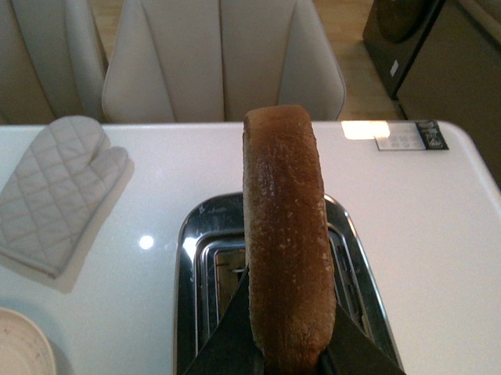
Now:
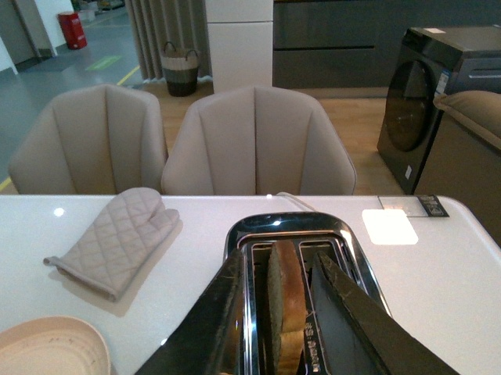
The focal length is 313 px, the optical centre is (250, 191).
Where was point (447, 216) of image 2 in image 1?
[446, 148]
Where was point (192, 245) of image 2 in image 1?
[148, 194]
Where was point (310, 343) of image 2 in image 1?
out of view
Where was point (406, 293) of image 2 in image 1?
[394, 247]
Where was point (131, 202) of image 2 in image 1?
[62, 140]
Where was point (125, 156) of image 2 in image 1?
[52, 63]
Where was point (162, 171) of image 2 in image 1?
[102, 88]
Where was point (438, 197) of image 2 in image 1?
[439, 123]
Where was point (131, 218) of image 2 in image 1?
[64, 163]
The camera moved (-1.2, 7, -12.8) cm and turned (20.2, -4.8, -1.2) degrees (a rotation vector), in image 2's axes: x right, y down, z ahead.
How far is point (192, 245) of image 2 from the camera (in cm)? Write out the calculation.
Same point in image 1: (148, 194)
Lens distortion: small
With the camera's turn undone = (148, 194) rotated by (-20.2, 4.8, 1.2) degrees = (170, 306)
Parallax in y = 306 - 245 = 61 px
Pixels from centre = 306 - 191 = 115 px
Depth = (focal length · move down - pixels from centre · move ahead) / parallax = (313 · 7 - 115 · (-12.8)) / 61 = (2191 - (-1472)) / 61 = 3663 / 61 = 60.0 cm
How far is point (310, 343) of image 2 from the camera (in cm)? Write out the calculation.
Same point in image 1: out of view, so can't triangulate
Depth ≈ 25.6 cm
